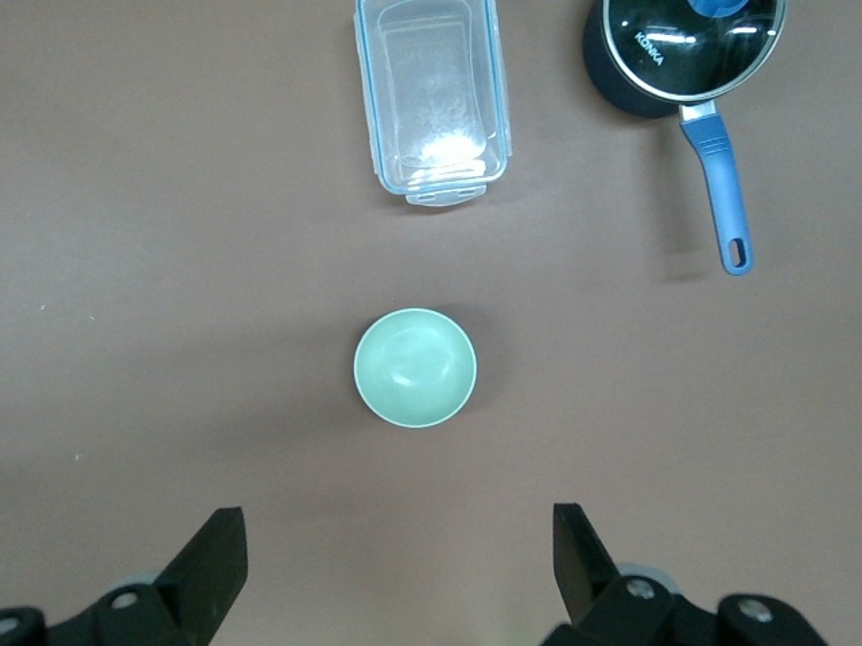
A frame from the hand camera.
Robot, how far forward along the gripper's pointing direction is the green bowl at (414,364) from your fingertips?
For the fingertips to be even with the green bowl at (414,364), the arm must advance 44.5 centimeters.
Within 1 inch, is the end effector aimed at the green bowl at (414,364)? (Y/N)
N
